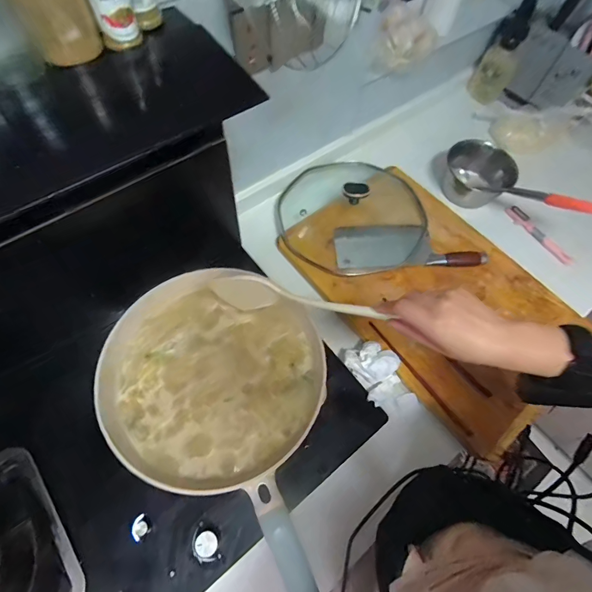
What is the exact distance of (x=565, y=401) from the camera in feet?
1.220

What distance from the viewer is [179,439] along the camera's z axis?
0.472 m

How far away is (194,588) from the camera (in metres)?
0.489

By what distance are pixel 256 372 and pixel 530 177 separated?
0.899m

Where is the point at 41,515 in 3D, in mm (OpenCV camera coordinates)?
(-367, 316, 512)

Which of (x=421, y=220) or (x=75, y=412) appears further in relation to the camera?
(x=421, y=220)

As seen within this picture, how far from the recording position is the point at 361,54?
736 mm

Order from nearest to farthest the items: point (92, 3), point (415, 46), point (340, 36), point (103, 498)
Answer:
point (92, 3) < point (340, 36) < point (103, 498) < point (415, 46)

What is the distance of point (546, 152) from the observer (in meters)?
0.876

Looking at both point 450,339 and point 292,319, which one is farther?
point 292,319

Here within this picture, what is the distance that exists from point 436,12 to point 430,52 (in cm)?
12.8

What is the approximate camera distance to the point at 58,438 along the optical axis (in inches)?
20.89

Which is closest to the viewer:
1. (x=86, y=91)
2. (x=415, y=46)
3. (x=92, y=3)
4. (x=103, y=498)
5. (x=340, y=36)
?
(x=92, y=3)

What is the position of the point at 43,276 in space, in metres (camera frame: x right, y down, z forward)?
(-0.381, -0.030, 0.534)

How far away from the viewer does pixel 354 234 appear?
726 mm

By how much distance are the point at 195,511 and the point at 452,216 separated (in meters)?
0.737

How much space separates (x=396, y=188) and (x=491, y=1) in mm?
470

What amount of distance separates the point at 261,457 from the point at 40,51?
0.515 metres

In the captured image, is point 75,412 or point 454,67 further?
point 454,67

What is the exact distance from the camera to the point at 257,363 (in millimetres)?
526

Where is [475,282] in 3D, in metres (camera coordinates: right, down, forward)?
(0.361, -0.027, 0.713)

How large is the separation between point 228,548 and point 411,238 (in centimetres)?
62.6

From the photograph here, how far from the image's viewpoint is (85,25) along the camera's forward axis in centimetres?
35.2
